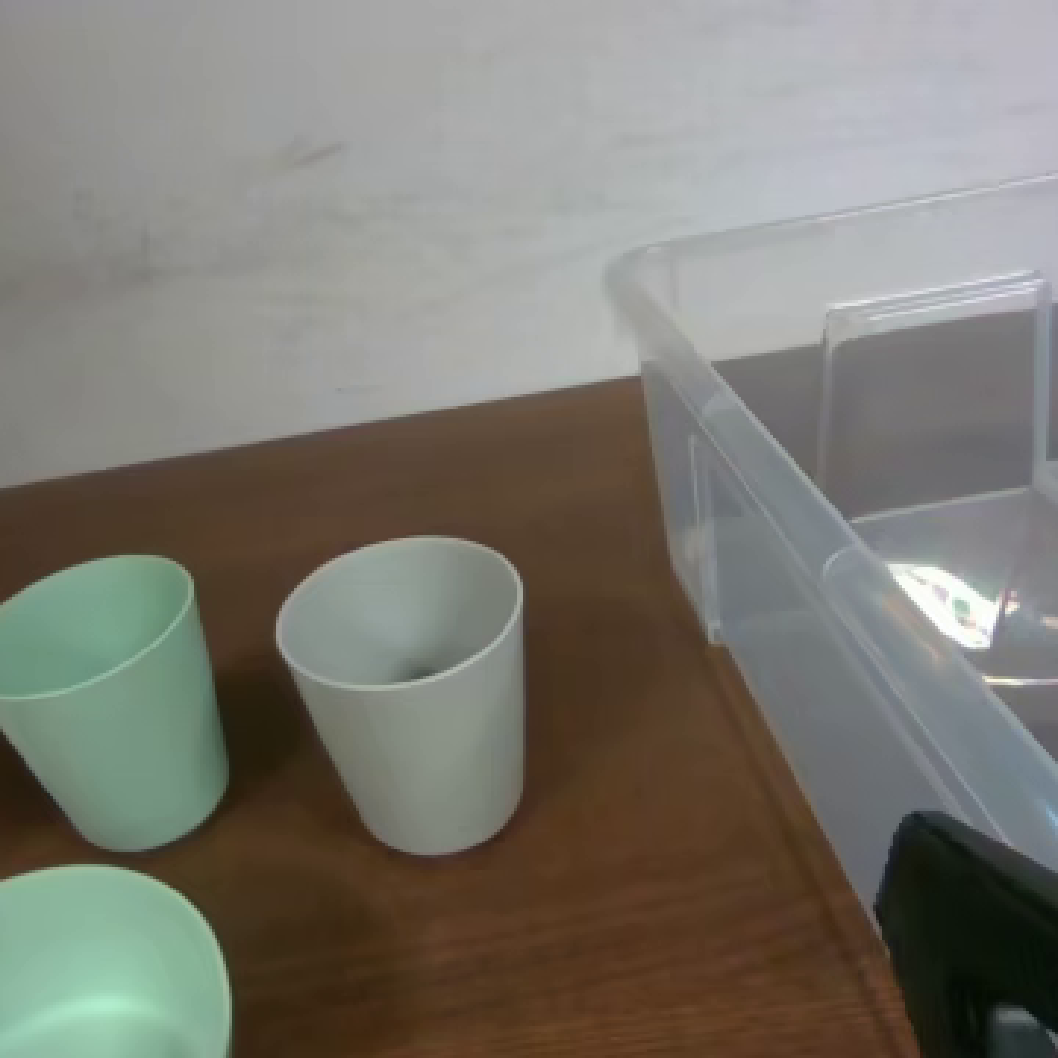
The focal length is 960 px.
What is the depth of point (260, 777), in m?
0.360
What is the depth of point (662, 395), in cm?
35.4
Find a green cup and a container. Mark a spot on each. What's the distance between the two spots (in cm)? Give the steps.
Green cup: pixel (92, 686), depth ≈ 28.5 cm
Container: pixel (1012, 386), depth ≈ 40.7 cm
Gap across the image ≈ 36.6 cm
Depth gap = 40.7 - 28.5 = 12.2 cm
Distance = √(gap across the image² + depth gap²) = √(36.6² + 12.2²) = 38.6 cm
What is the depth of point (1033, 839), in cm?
13.4
